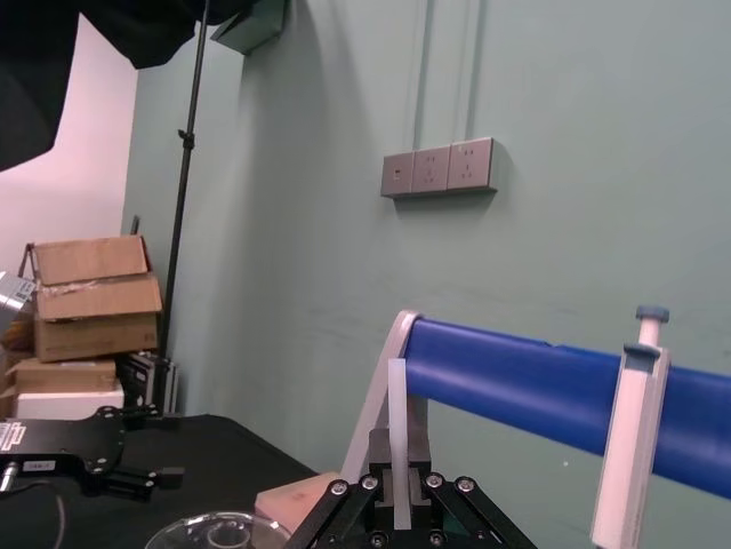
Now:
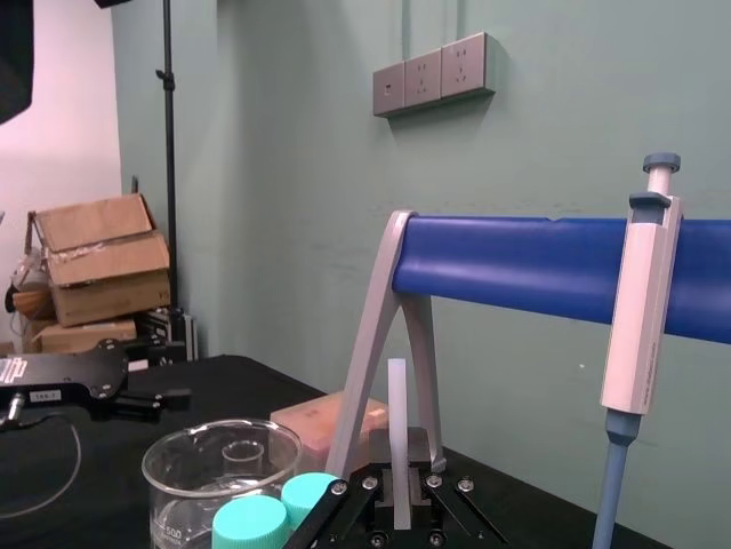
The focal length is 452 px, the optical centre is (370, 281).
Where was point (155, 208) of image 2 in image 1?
[153, 250]
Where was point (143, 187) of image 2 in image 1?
[144, 228]
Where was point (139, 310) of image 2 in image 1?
[122, 351]
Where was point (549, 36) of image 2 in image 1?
[550, 149]
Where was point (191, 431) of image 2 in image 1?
[188, 522]
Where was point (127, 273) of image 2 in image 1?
[116, 314]
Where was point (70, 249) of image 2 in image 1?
[62, 284]
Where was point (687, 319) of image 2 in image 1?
[673, 464]
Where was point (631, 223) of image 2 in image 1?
[623, 368]
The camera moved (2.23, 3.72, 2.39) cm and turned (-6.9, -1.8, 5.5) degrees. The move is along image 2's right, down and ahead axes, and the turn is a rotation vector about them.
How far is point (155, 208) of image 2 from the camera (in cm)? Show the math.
In image 1: (153, 250)
Lens distortion: small
With the camera's turn undone = (153, 250) rotated by (6.9, 1.8, -5.5) degrees = (163, 216)
Shift in x = 163 − 155 = 8 px, too small to triangulate
Depth by eye ≈ 208.5 cm
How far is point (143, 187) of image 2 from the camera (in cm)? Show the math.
In image 1: (144, 228)
Lens distortion: small
With the camera's turn undone = (144, 228) rotated by (6.9, 1.8, -5.5) degrees = (151, 195)
Shift in x = 151 − 143 = 8 px, too small to triangulate
Depth by eye ≈ 219.9 cm
